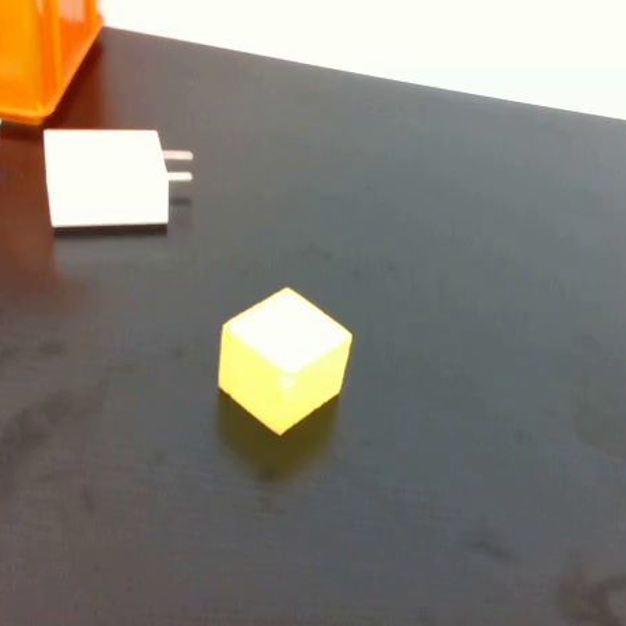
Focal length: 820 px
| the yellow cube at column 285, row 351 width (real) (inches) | 2 |
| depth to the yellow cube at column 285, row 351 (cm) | 32 |
